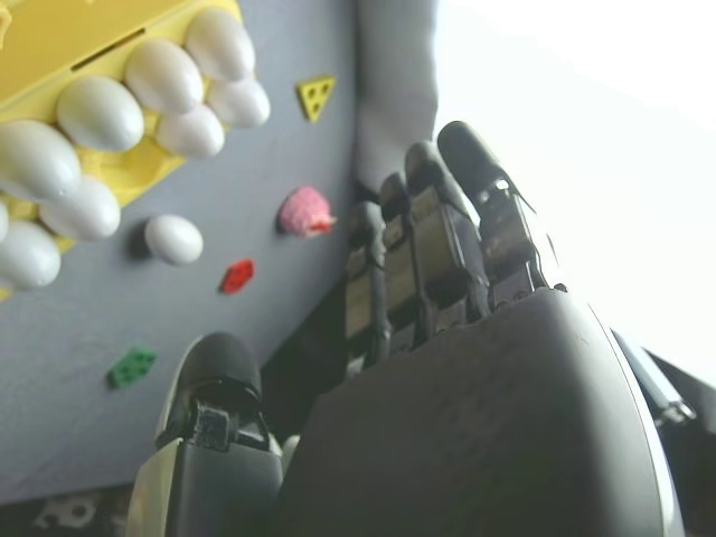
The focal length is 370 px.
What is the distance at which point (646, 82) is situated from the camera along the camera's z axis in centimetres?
31.4

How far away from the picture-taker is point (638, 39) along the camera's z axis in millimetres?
295

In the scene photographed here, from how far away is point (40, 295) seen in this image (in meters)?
0.288

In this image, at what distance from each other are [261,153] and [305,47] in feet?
0.381

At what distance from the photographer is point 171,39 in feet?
0.742

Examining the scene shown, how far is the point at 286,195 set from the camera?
493 mm

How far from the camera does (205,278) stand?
0.452 meters

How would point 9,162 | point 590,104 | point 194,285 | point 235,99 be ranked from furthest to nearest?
point 194,285 > point 590,104 > point 235,99 > point 9,162

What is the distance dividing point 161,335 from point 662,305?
617mm

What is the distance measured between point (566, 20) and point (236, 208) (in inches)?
14.70

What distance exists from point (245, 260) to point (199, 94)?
0.964 feet

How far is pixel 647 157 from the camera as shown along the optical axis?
359 millimetres

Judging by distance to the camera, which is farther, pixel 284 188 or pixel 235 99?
pixel 284 188

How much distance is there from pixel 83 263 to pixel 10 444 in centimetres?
21.2

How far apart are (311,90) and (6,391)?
40.6 cm

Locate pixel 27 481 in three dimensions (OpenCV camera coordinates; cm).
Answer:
(-39.5, 21.8, 39.5)

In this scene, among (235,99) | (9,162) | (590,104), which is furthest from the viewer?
(590,104)

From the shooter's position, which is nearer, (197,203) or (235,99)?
(235,99)

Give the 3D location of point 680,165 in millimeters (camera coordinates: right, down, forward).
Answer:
(286, -116, 349)

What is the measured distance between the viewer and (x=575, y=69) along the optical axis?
33.7 centimetres

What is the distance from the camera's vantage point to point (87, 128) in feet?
0.652

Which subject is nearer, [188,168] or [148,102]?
[148,102]

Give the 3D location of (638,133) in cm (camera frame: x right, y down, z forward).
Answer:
(24.3, -14.5, 34.8)
